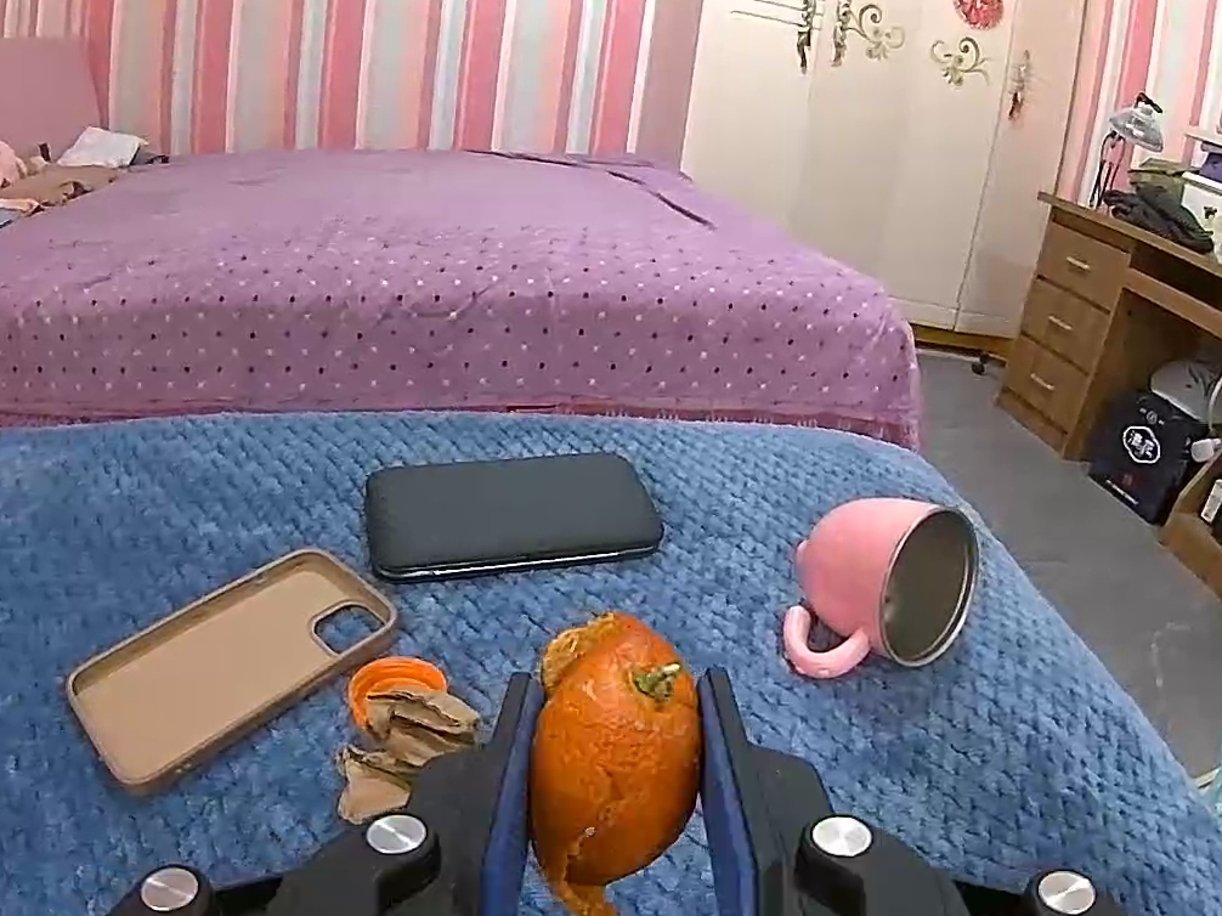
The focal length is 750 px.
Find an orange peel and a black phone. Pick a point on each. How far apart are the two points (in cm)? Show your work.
Orange peel: pixel (617, 773), depth ≈ 9.5 cm
Black phone: pixel (514, 514), depth ≈ 39.1 cm
Difference in the image plane ≈ 6.3 cm
Depth difference = 39.1 − 9.5 = 29.6 cm
Distance = √(difference in the image plane² + depth difference²) = √(6.3² + 29.6²) = 30.3 cm
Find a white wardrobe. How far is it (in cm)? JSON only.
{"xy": [872, 44], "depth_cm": 205.0}
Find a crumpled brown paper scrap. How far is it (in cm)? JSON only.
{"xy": [405, 742], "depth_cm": 24.4}
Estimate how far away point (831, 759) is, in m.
0.292
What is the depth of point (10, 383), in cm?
82.2
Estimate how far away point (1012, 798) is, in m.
0.278
